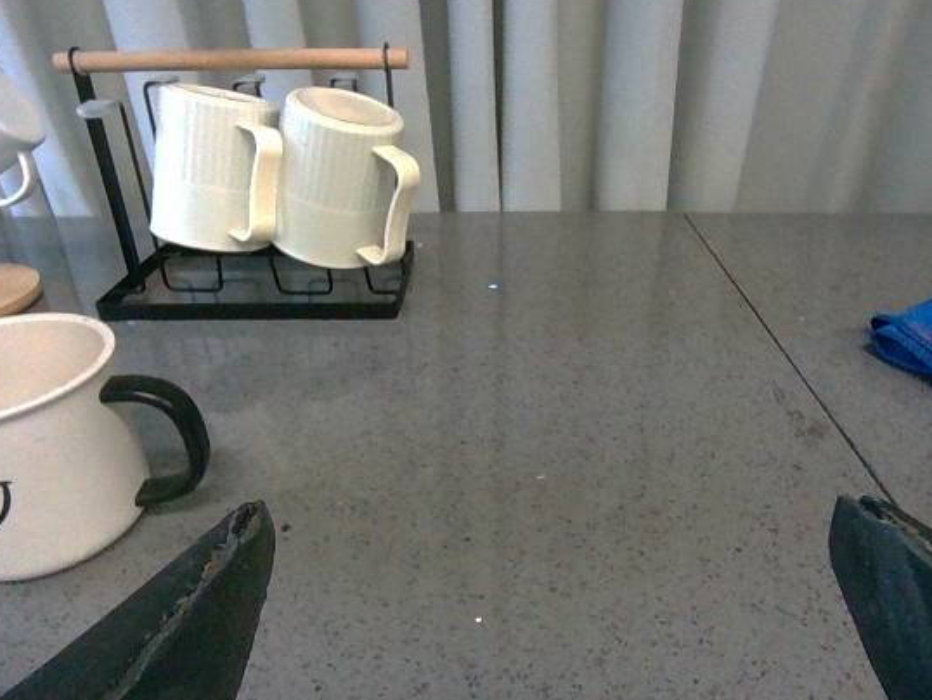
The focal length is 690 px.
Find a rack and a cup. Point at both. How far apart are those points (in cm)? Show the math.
Rack: pixel (181, 283), depth ≈ 56.2 cm
Cup: pixel (37, 477), depth ≈ 26.9 cm
Difference across the image ≈ 12.9 cm
Depth difference = 56.2 − 26.9 = 29.3 cm
Straight-line distance = √(difference across the image² + depth difference²) = √(12.9² + 29.3²) = 32.0 cm
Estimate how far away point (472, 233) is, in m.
0.662
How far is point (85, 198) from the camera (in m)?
0.723
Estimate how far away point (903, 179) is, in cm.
72.6
